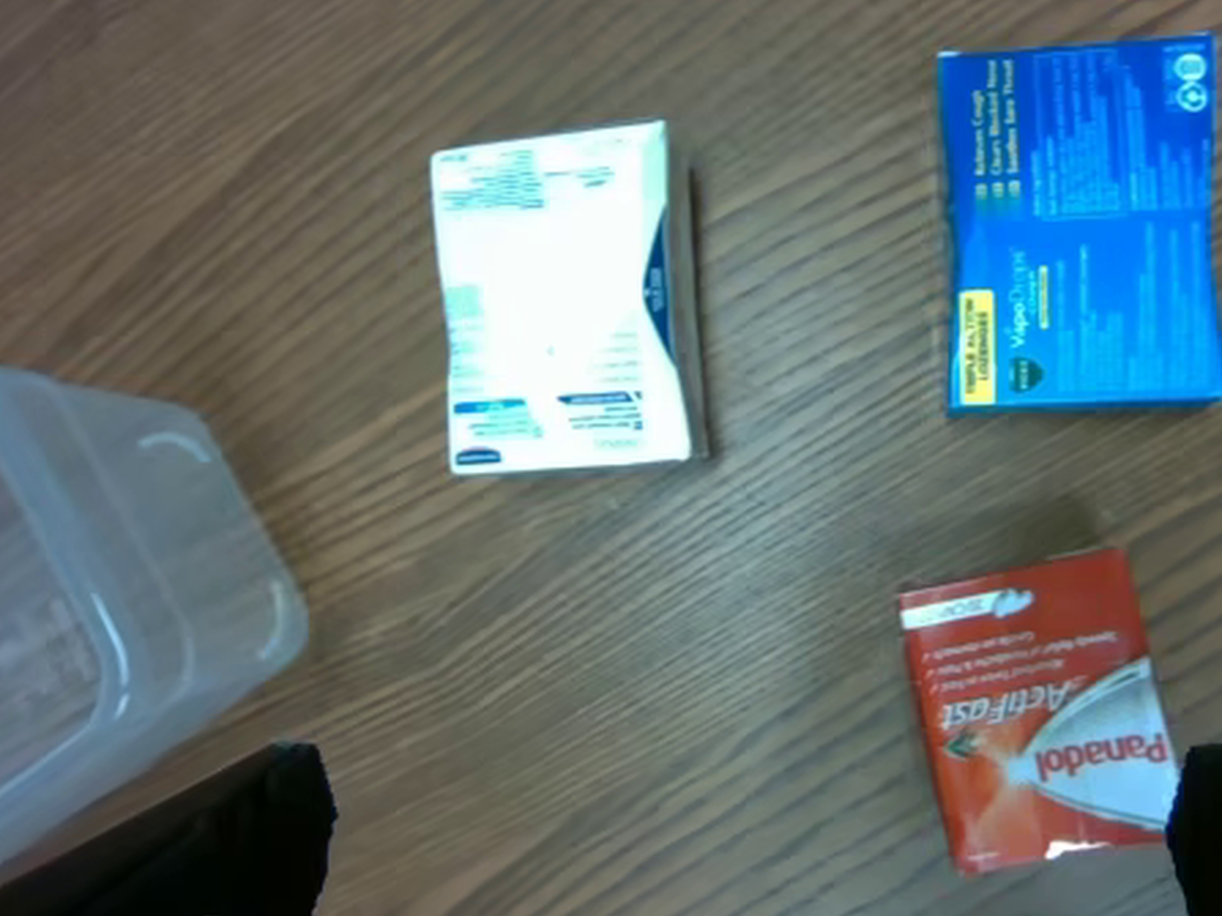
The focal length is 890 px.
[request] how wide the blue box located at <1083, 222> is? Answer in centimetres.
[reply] 7.7 cm.
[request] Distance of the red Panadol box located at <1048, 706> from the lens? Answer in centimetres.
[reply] 26.6 cm.
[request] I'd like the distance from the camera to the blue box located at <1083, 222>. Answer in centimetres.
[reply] 26.7 cm.
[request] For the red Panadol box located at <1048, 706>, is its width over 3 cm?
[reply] Yes.
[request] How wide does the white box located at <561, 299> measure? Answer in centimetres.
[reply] 8.4 cm.
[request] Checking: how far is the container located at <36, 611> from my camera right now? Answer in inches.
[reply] 14.0 in.
